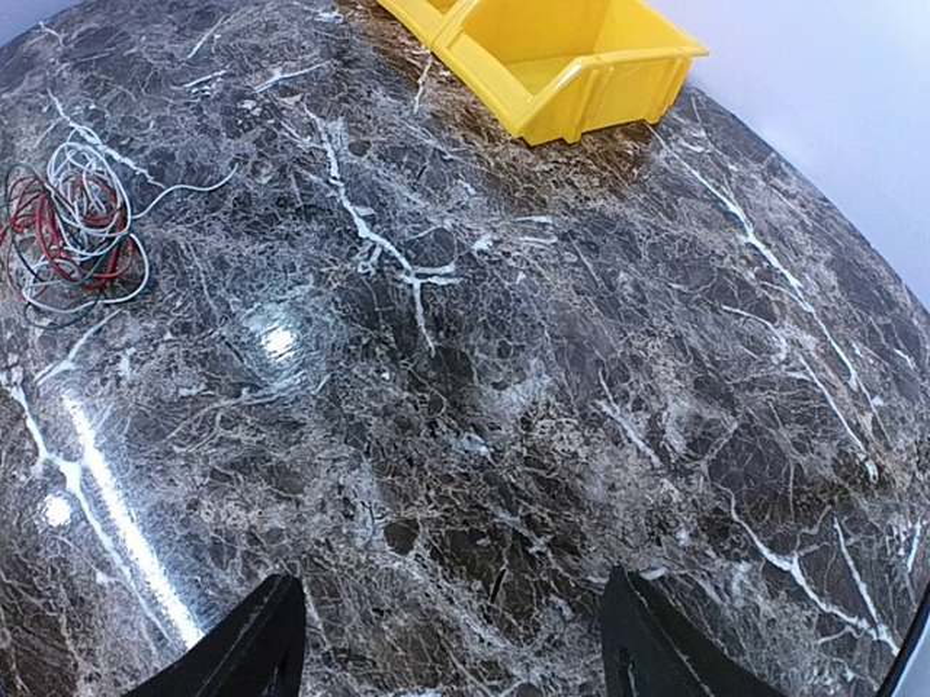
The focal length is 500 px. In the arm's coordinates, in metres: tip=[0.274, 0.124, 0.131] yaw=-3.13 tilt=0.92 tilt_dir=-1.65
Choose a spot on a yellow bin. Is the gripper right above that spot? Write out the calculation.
Yellow bin: at (541, 50)
Going straight down, the gripper lands at: (422, 592)
Gap right in the image: about 0.088 m
Gap up in the image: about 0.406 m
Image right, in the arm's axes = (cos(yaw), sin(yaw)) = (cos(-3.13), sin(-3.13)) = (-1.000, -0.012)
Image up, in the arm's axes = (-sin(yaw), cos(yaw)) = (0.012, -1.000)
Move = gap right * image right + gap up * image up = 0.088 * (-1.000, -0.012) + 0.406 * (0.012, -1.000) = (-0.083, -0.407) m
Goal = tip + move = (0.274, 0.124) + (-0.083, -0.407) = (0.191, -0.283) m
Distance to move = sqrt((-0.083)^2 + (-0.407)^2) = 0.415 m
Lined up (within 0.02 m)? 0.415 >= 0.02, so no
